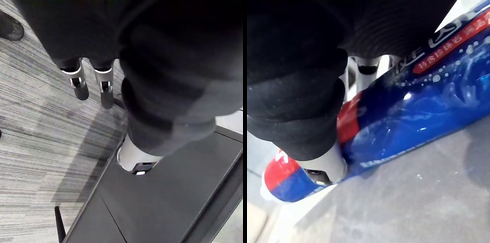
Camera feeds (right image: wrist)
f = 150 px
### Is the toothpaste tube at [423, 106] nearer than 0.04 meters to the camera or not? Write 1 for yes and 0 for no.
0

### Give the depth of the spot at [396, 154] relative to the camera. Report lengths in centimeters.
9.8 centimeters.

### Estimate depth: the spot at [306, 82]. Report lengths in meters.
0.051 meters.

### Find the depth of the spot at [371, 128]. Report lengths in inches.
3.6 inches.

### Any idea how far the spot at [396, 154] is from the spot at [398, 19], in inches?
2.8 inches.

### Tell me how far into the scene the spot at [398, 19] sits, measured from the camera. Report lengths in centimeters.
6.7 centimeters.

